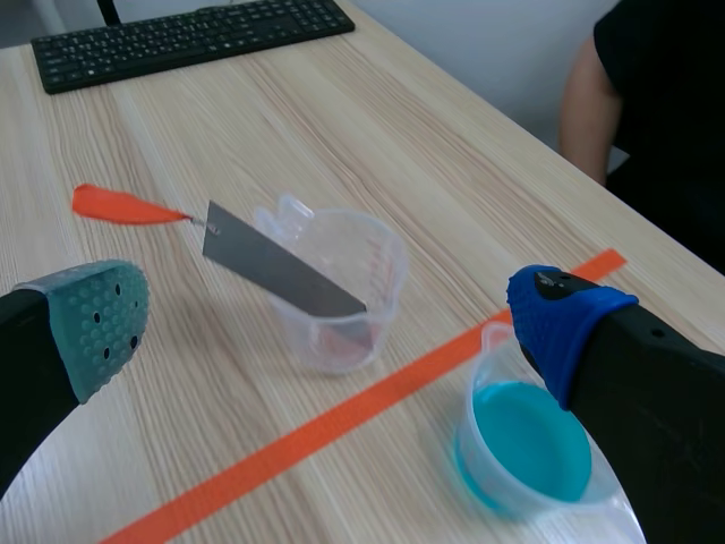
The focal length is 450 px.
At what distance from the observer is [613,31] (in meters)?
0.570

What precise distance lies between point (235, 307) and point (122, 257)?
4.56 inches

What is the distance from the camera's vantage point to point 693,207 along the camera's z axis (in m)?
0.546

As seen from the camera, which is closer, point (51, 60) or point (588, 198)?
point (588, 198)

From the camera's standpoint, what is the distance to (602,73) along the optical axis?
60.5 centimetres

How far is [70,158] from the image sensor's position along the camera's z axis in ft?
1.497

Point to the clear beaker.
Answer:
[358,258]

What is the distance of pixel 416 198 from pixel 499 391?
0.715ft

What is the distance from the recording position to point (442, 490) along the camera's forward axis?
0.278m

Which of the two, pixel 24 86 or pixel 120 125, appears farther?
pixel 24 86

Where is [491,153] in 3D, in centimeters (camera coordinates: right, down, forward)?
(13.5, -12.9, 49.2)

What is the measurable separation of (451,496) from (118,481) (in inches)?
8.19

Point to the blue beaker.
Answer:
(527, 448)

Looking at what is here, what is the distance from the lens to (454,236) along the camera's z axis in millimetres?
413

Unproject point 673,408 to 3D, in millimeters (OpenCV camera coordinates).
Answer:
(47, 21, 67)

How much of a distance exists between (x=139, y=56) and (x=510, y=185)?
19.23 inches

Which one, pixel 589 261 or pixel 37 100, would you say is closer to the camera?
pixel 589 261

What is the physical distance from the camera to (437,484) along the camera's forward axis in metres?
0.280

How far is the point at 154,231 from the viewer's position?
399 millimetres

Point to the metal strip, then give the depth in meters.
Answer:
[276,273], 0.273 meters
